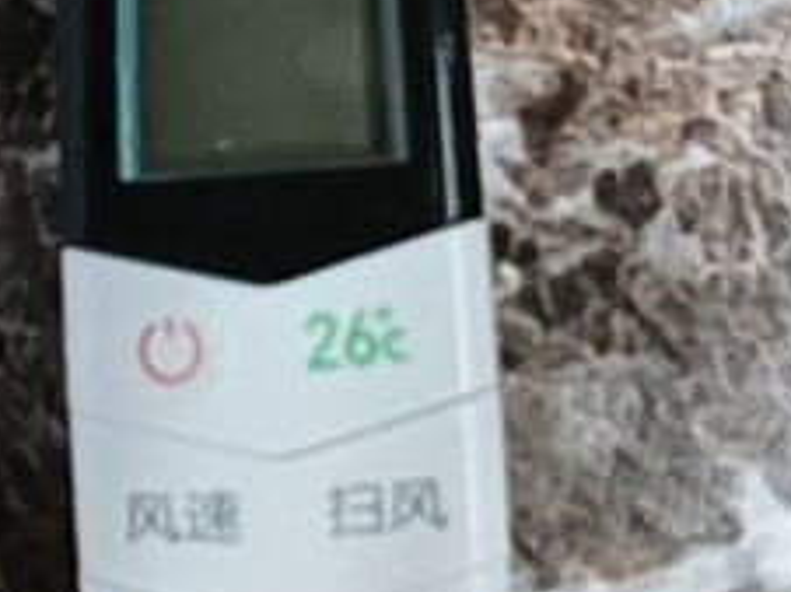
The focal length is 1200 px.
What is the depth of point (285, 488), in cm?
7.5
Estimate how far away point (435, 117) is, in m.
0.08
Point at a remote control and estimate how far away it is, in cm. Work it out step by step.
Pixel: (274, 260)
Opposite edges: (68, 343), (491, 317)
Apparent span = √((491 - 68)² + (343 - 317)²) = 424 px
True span ≈ 2.8 cm
Distance from the camera = focal length × true span / apparent span = 1200 × 2.8 / 424 = 7.9 cm
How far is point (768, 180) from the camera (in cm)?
10.2
